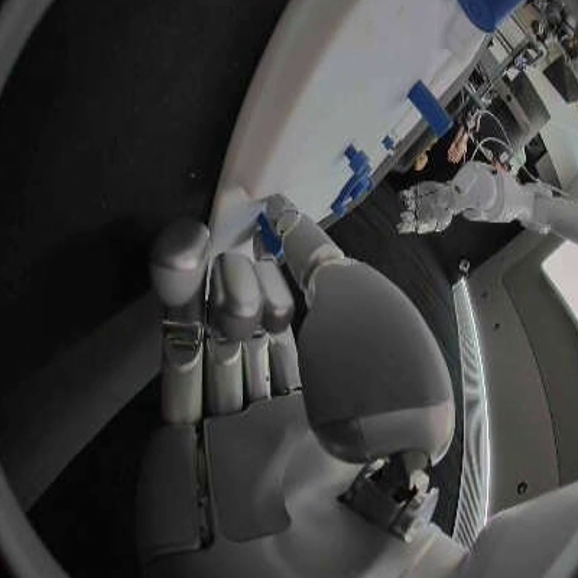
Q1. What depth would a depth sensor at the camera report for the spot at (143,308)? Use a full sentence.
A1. The spot at (143,308) lies at roughly 105 millimetres from the camera.

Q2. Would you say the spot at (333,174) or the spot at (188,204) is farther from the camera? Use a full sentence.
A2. In this photo, of the spot at (333,174) and the spot at (188,204), the more distant one is the spot at (333,174).

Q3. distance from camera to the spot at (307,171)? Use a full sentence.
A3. The distance from the camera to the spot at (307,171) is 105 millimetres.

